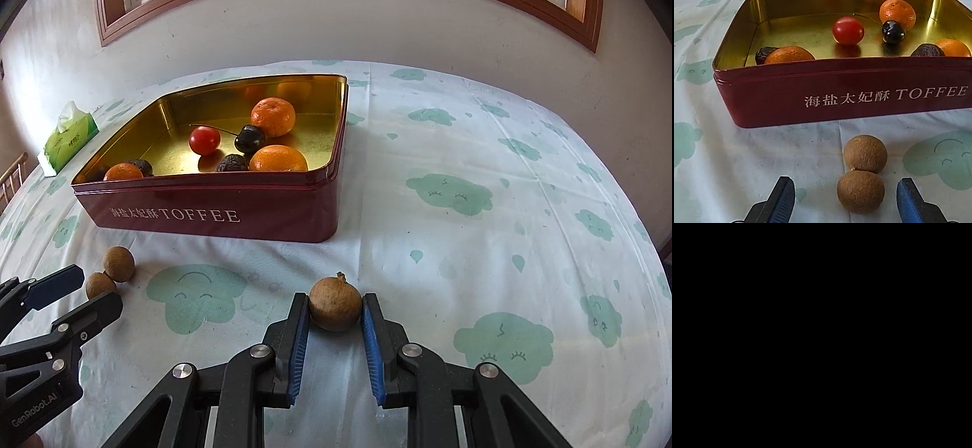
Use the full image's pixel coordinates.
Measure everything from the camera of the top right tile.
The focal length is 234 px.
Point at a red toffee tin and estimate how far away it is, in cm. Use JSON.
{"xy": [865, 95], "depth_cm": 15.3}
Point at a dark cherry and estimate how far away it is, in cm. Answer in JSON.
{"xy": [893, 32], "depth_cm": 22.0}
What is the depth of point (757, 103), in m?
0.144
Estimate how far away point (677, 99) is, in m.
0.176
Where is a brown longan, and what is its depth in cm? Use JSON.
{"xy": [861, 191], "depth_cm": 11.4}
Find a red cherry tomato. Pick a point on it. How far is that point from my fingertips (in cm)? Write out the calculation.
Where the fingertips would meet: pixel (844, 182), depth ≈ 13.1 cm
Red cherry tomato: pixel (847, 29), depth ≈ 21.2 cm
Forward = object depth - fingertip depth = 21.2 - 13.1 = 8.1 cm
Right of the fingertips ≈ 0.3 cm
Down from the fingertips ≈ -12.2 cm
Total distance = √(forward² + right² + down²) = √(8.1² + 0.3² + (-12.2)²) = 14.6 cm
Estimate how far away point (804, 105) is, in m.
0.151
